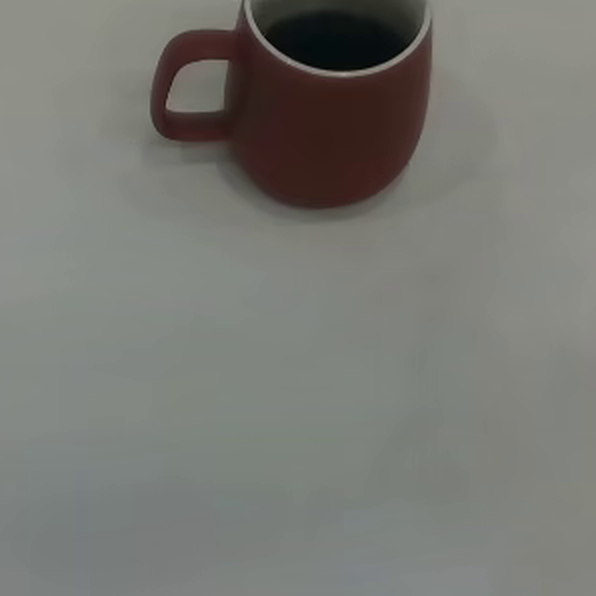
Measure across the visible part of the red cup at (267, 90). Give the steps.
Actual size ≈ 12.2 cm
Edge pixels: (153, 90), (429, 90)
Apparent size = 429 - 153 = 276 px
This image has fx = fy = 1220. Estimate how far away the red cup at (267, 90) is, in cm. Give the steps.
Depth = focal length * actual size / apparent size = 1220 * 12.2 / 276 = 53.9 cm
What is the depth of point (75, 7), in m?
0.628
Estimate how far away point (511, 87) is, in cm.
61.0
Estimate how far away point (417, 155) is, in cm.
59.3
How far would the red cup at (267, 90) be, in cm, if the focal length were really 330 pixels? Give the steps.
Depth = focal length * actual size / apparent size = 330 * 12.2 / 276 = 14.6 cm
